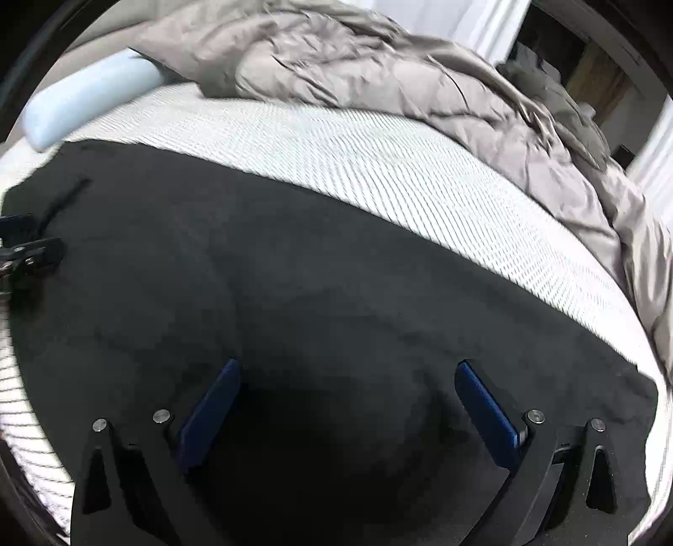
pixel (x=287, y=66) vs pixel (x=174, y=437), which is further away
Pixel (x=287, y=66)

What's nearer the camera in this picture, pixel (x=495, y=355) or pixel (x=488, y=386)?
Pixel (x=488, y=386)

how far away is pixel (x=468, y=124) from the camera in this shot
14.2 inches

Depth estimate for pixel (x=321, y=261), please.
5.6 inches

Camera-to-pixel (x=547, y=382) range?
4.9 inches

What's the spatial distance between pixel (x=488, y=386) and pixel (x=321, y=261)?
4.1 inches

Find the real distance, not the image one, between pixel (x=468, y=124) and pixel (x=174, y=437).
20.7 inches

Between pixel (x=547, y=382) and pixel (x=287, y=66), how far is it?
20.3 inches

